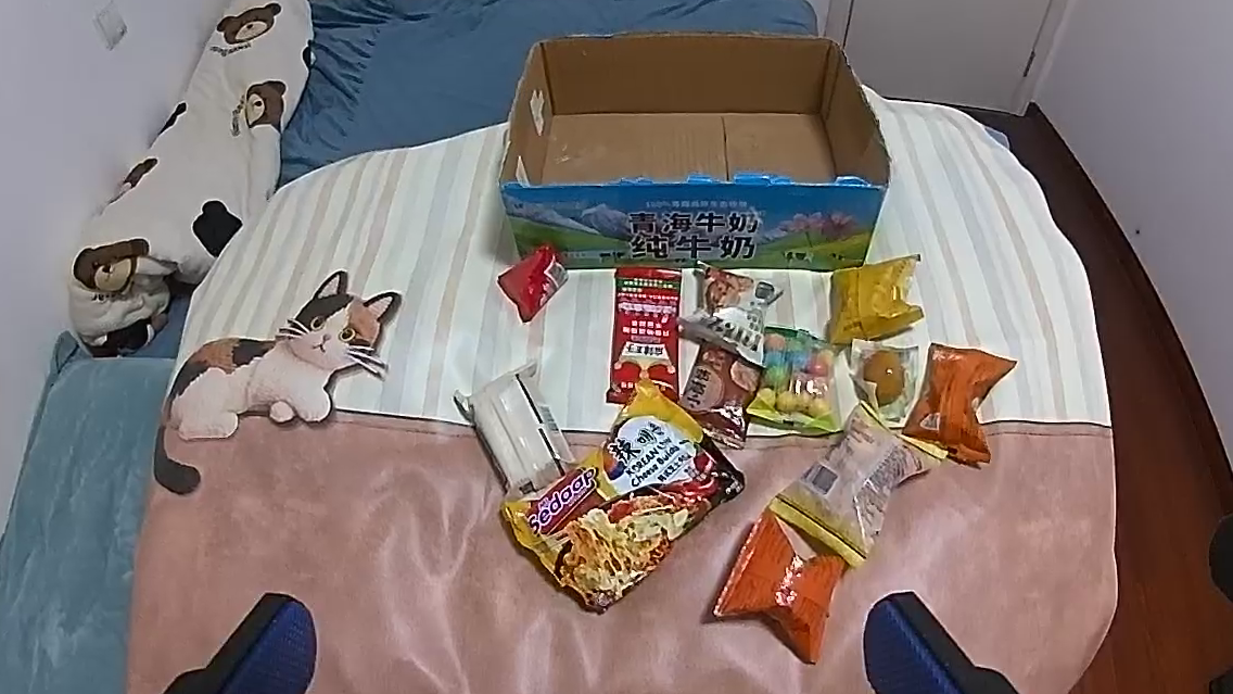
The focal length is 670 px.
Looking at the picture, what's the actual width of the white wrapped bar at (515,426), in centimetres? 5.8cm
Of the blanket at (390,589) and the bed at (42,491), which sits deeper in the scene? The bed
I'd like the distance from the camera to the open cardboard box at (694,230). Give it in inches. 21.0in
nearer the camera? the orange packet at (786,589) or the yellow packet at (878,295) The orange packet
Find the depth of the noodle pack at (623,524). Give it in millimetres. 473mm
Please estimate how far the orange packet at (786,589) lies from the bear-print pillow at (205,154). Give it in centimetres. 129.9cm
